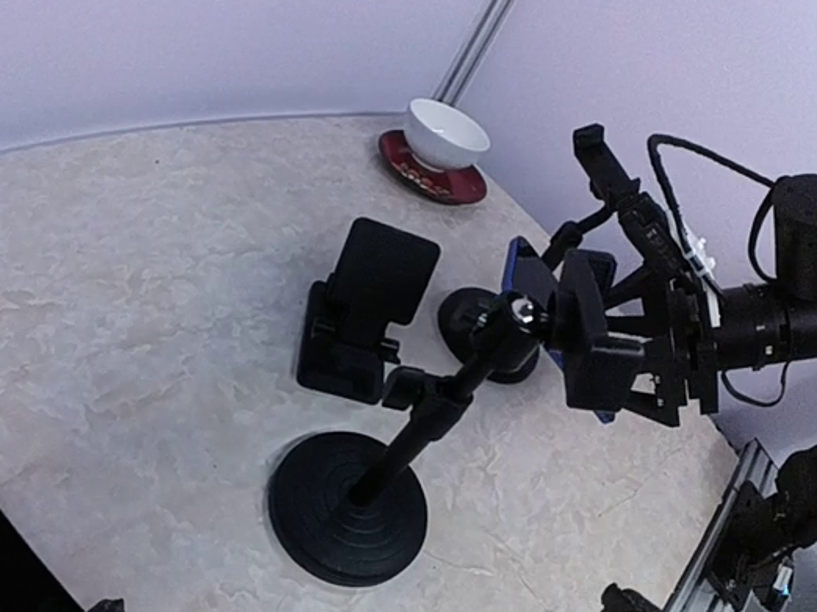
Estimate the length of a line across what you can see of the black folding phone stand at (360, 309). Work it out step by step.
True size ≈ 13.4 cm
Endpoints: (328, 392), (392, 227)
Apparent size = √((392 − 328)² + (392 − 227)²) = 177 px
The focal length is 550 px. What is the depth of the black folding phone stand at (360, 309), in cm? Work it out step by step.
Distance from the camera = focal length × true size ÷ apparent size = 550 × 13.4 ÷ 177 = 41.6 cm
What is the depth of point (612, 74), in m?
0.663
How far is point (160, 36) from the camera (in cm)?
49.5
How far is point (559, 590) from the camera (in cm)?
39.3
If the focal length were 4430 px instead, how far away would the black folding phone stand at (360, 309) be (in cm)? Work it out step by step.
Distance from the camera = focal length × true size ÷ apparent size = 4430 × 13.4 ÷ 177 = 335.4 cm
